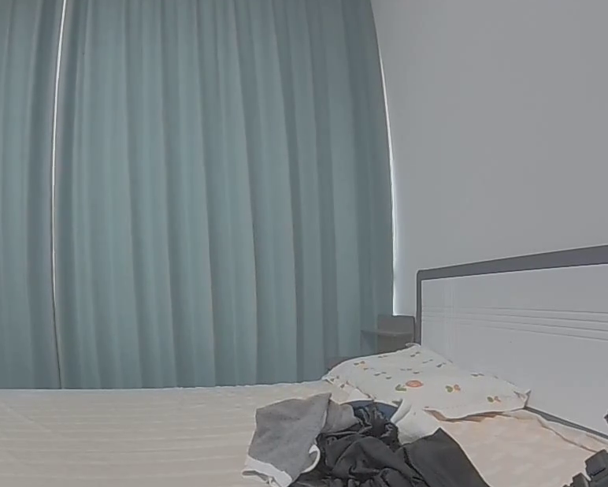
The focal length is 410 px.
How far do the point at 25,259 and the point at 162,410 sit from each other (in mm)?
1205

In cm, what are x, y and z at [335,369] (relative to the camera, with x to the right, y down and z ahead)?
(14.0, 50.6, 162.5)

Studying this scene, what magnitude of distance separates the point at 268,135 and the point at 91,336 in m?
1.340

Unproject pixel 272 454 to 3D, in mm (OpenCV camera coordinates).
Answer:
(-49, 391, 698)

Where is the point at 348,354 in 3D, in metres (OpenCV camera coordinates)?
(0.239, 0.557, 2.069)

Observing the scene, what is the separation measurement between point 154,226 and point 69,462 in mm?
1371

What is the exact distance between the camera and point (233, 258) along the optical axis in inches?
78.00

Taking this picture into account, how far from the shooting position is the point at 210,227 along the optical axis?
6.491 feet

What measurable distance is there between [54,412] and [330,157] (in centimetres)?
173.7

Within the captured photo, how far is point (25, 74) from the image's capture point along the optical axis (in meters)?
1.882

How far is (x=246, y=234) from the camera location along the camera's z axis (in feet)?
6.601

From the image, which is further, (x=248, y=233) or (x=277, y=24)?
(x=277, y=24)

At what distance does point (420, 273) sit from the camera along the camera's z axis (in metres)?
1.787

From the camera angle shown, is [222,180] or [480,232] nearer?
[480,232]

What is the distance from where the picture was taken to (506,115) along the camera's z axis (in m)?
1.305

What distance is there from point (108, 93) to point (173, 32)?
0.483m

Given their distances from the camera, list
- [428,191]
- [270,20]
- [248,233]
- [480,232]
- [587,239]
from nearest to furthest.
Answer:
[587,239] < [480,232] < [428,191] < [248,233] < [270,20]

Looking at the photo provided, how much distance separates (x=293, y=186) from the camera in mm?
2103

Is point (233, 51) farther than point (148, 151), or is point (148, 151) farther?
point (233, 51)

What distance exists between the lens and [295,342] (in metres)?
1.991

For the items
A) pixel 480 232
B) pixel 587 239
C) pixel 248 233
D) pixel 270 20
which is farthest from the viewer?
pixel 270 20

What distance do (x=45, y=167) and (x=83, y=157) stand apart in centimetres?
20.8

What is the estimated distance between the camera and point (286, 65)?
219.0 centimetres
